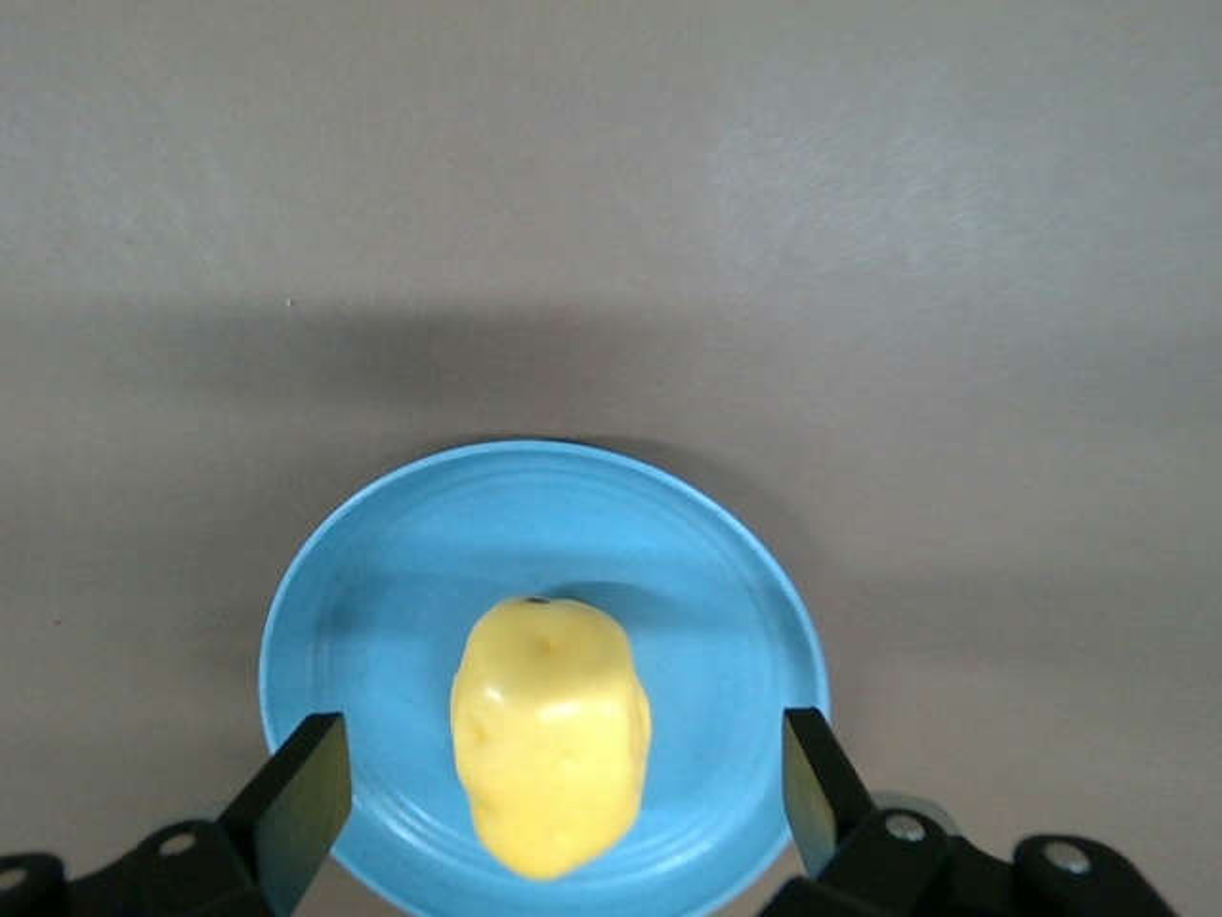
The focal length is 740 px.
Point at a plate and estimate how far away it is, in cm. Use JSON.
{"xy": [472, 526], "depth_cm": 25.8}
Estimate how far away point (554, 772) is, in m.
0.225
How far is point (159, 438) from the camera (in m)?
0.266
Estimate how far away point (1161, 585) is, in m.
0.253
